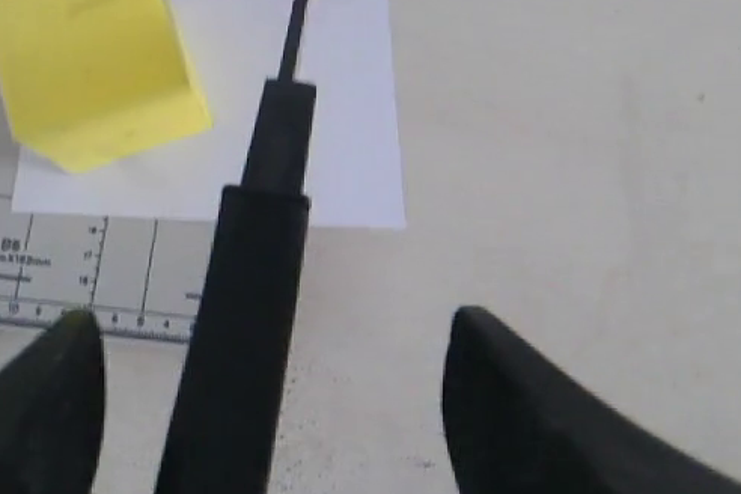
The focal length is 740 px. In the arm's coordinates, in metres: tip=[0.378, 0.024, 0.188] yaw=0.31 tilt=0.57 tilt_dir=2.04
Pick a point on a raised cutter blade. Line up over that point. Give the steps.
Raised cutter blade: at (252, 256)
Going straight down, the gripper lands at: (313, 337)
Error right in the picture ≈ -0.006 m
Error up in the picture ≈ 0.018 m
Picture right, in the arm's axes = (cos(yaw), sin(yaw)) = (cos(0.31), sin(0.31)) = (0.952, 0.305)
Picture up, in the arm's axes = (-sin(yaw), cos(yaw)) = (-0.305, 0.952)
Move = error right * picture right + error up * picture up = -0.006 * (0.952, 0.305) + 0.018 * (-0.305, 0.952) = (-0.011, 0.015) m
New position = tip + move = (0.378, 0.024) + (-0.011, 0.015) = (0.367, 0.039) m
Distance to move = sqrt((-0.011)^2 + 0.015^2) = 0.019 m
Already lined up (within 0.02 m)? 0.019 < 0.02, so yes
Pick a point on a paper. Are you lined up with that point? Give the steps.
Paper: at (348, 121)
Going straight down, the gripper lands at: (313, 337)
Error right in the picture ≈ 0.015 m
Error up in the picture ≈ 0.096 m
Picture right, in the arm's axes = (cos(yaw), sin(yaw)) = (cos(0.31), sin(0.31)) = (0.952, 0.305)
Picture up, in the arm's axes = (-sin(yaw), cos(yaw)) = (-0.305, 0.952)
Move = error right * picture right + error up * picture up = 0.015 * (0.952, 0.305) + 0.096 * (-0.305, 0.952) = (-0.015, 0.096) m
New position = tip + move = (0.378, 0.024) + (-0.015, 0.096) = (0.363, 0.120) m
Distance to move = sqrt((-0.015)^2 + 0.096^2) = 0.097 m
Lined up (within 0.02 m)? 0.097 >= 0.02, so no
